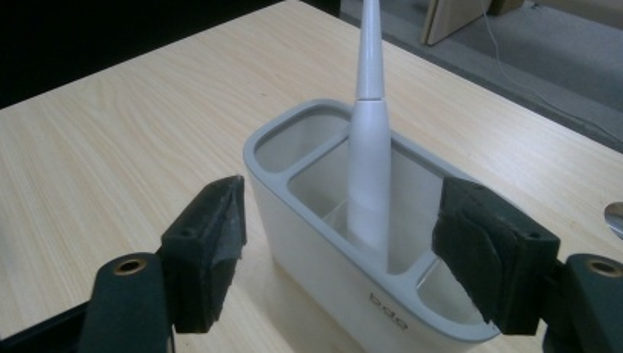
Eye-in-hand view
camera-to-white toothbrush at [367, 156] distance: 6.9 in
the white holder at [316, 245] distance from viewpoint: 6.2 in
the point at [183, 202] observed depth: 11.5 in
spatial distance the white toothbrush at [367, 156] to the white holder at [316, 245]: 2.1 in
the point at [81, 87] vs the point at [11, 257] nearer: The point at [11, 257]
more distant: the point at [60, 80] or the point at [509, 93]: The point at [509, 93]
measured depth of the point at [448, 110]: 14.6 in
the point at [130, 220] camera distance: 11.1 in
